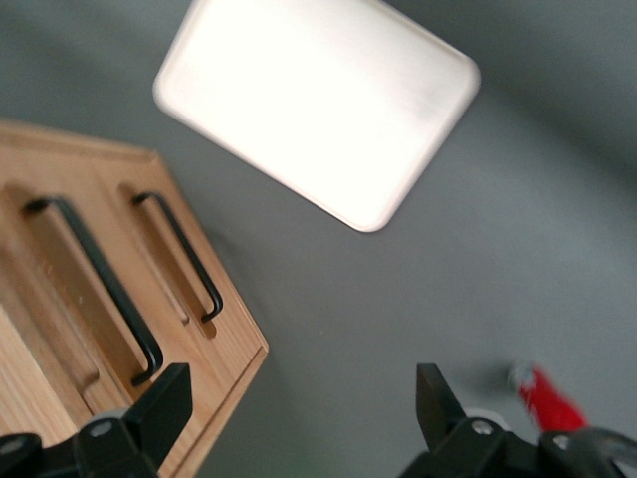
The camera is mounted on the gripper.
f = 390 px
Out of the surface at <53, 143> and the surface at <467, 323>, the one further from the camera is the surface at <467, 323>.
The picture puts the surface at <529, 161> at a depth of 52 cm.
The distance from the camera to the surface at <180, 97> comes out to 56 cm.
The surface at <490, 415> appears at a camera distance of 58 cm.
